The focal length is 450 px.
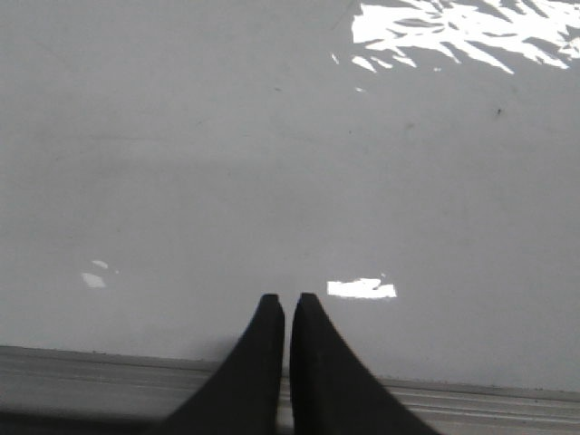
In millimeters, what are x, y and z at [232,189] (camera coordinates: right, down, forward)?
(-20, -3, 153)

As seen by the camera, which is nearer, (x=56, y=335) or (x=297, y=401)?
(x=297, y=401)

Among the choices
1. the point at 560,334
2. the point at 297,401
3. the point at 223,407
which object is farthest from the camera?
the point at 560,334

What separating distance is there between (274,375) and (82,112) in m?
0.123

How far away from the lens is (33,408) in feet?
0.441

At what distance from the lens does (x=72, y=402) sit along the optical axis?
137 mm

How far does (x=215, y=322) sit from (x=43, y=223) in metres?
0.067

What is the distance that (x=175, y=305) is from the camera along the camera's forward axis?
0.147 metres

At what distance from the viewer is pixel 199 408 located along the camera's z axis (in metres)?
0.066

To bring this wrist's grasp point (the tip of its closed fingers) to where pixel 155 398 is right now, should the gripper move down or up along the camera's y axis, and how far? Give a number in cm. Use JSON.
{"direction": "down", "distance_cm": 2.8}

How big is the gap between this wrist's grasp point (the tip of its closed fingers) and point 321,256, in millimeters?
36

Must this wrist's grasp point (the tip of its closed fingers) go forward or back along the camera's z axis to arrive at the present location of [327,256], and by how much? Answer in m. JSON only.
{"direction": "forward", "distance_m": 0.032}

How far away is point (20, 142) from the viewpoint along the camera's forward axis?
0.156 metres

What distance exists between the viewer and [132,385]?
5.51 inches

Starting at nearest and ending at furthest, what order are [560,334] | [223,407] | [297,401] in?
[223,407] → [297,401] → [560,334]

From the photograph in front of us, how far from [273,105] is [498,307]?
101 millimetres

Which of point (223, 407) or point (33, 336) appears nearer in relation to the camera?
point (223, 407)

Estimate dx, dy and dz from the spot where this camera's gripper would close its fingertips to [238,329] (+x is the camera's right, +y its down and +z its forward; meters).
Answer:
(-0.016, 0.009, 0.030)

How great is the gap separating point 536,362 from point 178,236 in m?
0.121

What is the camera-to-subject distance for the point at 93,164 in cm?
15.5

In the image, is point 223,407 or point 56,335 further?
point 56,335

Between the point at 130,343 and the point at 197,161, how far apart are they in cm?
6.3

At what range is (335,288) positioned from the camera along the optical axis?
0.481 feet

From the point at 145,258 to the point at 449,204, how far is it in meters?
0.104

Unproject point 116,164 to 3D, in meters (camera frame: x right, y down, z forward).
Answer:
(-0.060, -0.012, 0.156)

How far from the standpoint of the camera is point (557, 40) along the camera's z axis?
16.6cm

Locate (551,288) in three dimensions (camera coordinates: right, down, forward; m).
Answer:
(0.085, 0.029, 0.147)
